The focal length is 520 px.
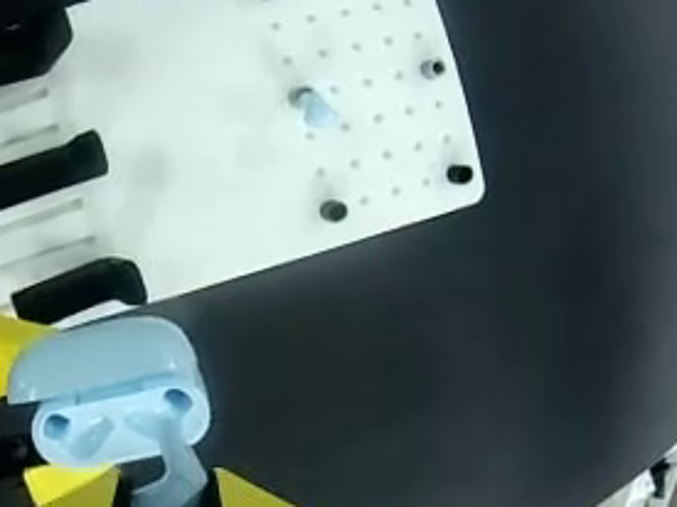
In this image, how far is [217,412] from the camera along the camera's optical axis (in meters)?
0.280

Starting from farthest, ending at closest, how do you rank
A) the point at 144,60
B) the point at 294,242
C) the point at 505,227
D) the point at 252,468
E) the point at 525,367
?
the point at 525,367 → the point at 505,227 → the point at 252,468 → the point at 294,242 → the point at 144,60

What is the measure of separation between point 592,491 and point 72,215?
48.7cm

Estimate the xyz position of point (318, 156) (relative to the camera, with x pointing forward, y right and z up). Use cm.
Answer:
(26.7, -0.9, 5.0)

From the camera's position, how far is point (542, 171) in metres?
0.326

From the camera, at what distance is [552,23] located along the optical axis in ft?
1.030

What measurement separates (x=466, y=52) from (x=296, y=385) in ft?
0.725

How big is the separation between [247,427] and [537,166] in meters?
0.246

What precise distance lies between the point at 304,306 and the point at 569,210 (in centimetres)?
20.1

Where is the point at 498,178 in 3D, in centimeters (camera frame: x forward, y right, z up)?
(31.5, 10.2, 4.7)

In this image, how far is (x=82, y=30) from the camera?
216 millimetres

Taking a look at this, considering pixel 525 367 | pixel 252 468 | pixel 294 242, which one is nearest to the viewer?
pixel 294 242

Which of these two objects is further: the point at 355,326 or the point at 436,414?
the point at 436,414

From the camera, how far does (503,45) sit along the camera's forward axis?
0.302m

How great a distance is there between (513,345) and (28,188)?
0.309 metres

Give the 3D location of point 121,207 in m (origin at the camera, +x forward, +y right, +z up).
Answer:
(0.238, -0.104, 0.023)

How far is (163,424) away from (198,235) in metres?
0.141

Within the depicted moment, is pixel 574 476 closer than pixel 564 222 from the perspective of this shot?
No

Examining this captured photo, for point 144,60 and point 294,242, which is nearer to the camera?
point 144,60

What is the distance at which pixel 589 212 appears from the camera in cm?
34.8

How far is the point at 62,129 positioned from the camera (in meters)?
0.221

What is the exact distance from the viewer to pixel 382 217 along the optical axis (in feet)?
0.936

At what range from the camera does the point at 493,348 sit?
337 mm
